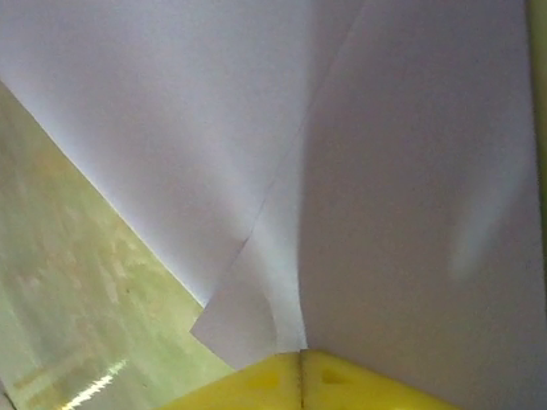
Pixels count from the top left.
Operator: Could you check if point (x=77, y=352) is closer to the camera than 40 centimetres? Write 1 for yes and 0 for no.
Robot: 1
Operator: Where along the depth axis is point (x=198, y=40), counting from the camera? Tell me briefly.
Robot: Estimated at 8 centimetres.
Operator: Please report the distance between the lens and point (x=328, y=319). Tell me briefly.
Robot: Close to 9 centimetres.
Operator: distance from camera to point (x=60, y=0)? Tell me briefly.
Robot: Roughly 10 centimetres from the viewpoint.
